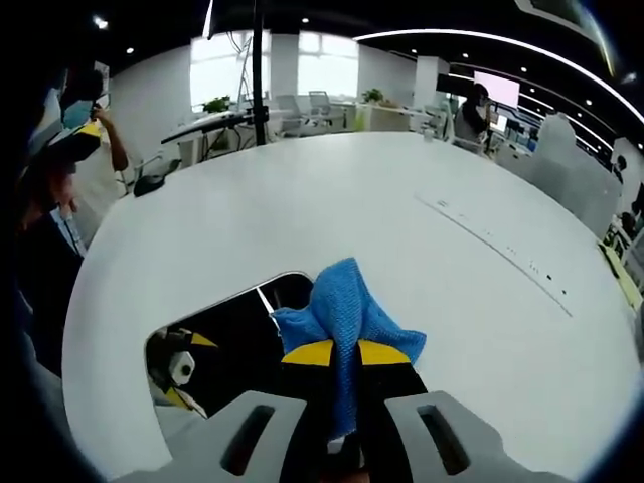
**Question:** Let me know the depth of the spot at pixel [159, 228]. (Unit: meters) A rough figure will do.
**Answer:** 0.23 meters

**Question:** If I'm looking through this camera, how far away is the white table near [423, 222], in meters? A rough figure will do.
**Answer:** 0.25 meters

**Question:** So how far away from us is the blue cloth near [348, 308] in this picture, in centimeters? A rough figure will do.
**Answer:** 12 centimeters

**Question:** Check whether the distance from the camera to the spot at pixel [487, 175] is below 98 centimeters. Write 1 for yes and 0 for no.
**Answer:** 1

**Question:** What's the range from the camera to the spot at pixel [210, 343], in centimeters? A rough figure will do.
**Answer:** 12 centimeters

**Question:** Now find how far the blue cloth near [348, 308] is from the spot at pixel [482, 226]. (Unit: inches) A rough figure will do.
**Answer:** 10 inches

